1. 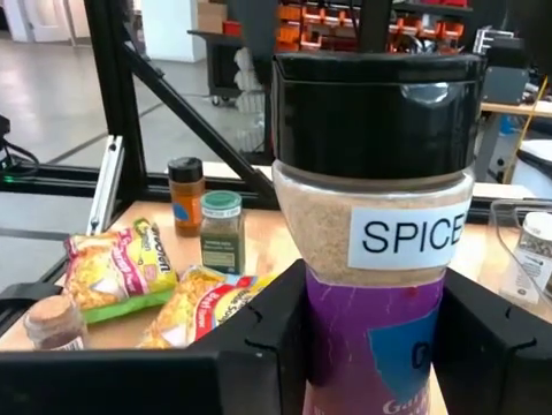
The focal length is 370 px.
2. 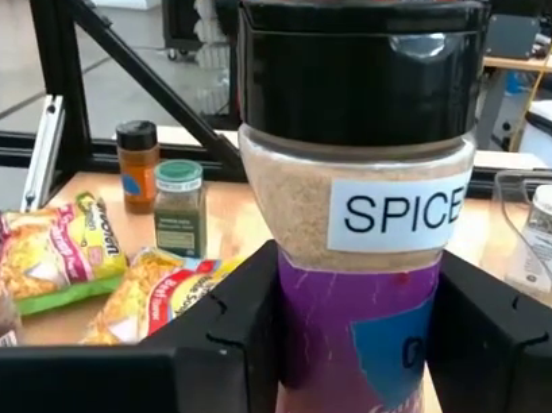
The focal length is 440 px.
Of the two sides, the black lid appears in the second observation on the right.
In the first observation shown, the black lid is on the right.
